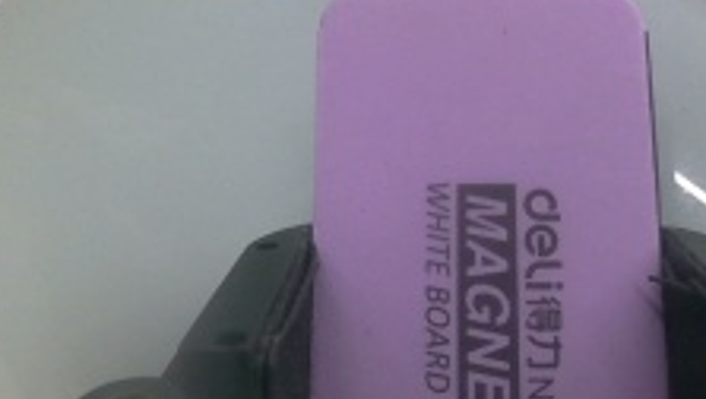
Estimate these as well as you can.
Seen from the camera, pixel column 201, row 226 lies at a depth of 168 mm.
Looking through the camera, pixel column 254, row 83 is about 171 mm away.
The real-world distance between pixel column 375, row 213 and pixel column 340, row 220 is approximately 4 mm.
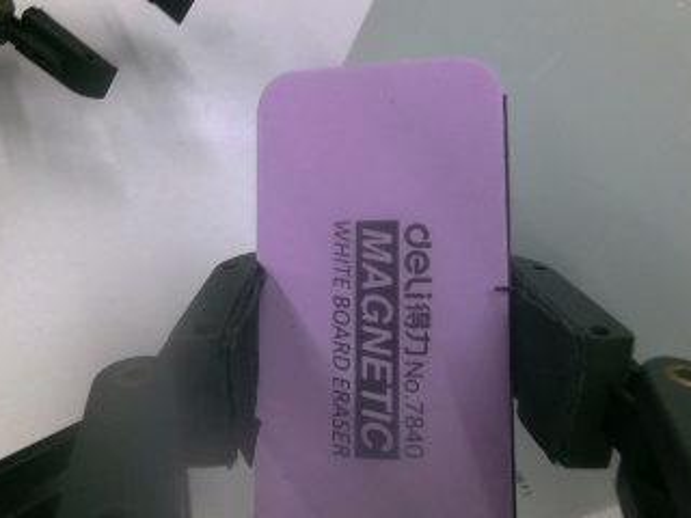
Seen from the camera, pixel column 448, row 497 lies at a depth of 77 mm.
Looking through the camera, pixel column 130, row 229 is about 231 mm away.
The real-world distance between pixel column 448, row 497 and pixel column 130, row 229 is approximately 205 mm.
